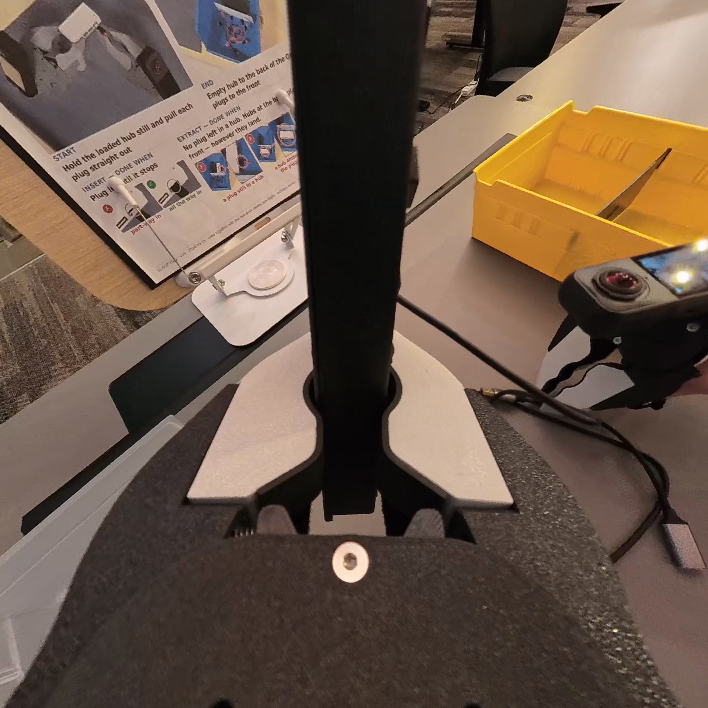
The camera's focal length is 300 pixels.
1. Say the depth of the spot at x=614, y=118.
396 millimetres.
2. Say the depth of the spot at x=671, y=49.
710 millimetres.
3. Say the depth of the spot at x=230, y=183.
294 millimetres.
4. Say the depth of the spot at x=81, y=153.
231 millimetres.
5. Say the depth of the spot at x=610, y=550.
251 millimetres.
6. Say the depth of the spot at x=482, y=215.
413 millimetres.
